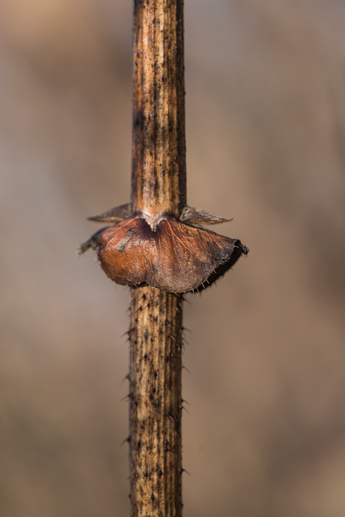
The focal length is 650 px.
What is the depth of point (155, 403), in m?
0.072
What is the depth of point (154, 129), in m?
0.072
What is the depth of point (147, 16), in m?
0.071
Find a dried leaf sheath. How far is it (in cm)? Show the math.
Location: (164, 254)
Edge pixels: (97, 250), (245, 252)
Size in the image = √((245 - 97)² + (252 - 250)²) = 148 px
Physical size ≈ 1.6 cm
Depth = focal length × physical size / size in the image = 650 × 1.6 / 148 = 7.0 cm
